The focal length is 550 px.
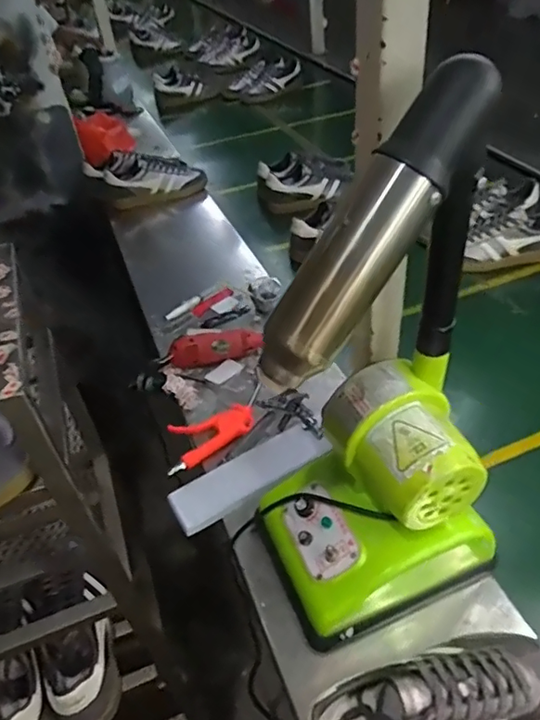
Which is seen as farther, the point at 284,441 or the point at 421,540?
the point at 284,441

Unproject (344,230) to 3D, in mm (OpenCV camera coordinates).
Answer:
(55, -96, 410)

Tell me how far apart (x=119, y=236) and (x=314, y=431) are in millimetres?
854

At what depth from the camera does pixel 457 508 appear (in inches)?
22.15

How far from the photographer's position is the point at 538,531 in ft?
4.317

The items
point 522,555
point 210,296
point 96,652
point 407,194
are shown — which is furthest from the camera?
point 522,555

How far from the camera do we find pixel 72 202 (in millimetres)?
1556

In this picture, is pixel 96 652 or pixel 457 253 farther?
pixel 96 652

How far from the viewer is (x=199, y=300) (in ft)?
3.541

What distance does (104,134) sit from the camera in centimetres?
149.8

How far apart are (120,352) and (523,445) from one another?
1188 mm

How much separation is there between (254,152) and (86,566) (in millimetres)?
1623

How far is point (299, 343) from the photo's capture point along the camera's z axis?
42.6 centimetres

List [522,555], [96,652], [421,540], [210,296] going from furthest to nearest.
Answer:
[522,555] > [210,296] > [96,652] > [421,540]

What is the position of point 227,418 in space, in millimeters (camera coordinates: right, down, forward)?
(-63, 88, 824)

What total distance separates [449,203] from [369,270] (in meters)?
0.094

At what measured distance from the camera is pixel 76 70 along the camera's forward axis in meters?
2.114

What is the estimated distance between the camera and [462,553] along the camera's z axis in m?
0.614

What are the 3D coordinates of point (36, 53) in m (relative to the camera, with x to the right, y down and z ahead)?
(-0.522, -0.687, 1.237)

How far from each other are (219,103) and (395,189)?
6.089 ft

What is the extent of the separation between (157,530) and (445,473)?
4.065 ft

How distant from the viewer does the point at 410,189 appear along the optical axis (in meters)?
0.402

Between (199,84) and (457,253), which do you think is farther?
(199,84)
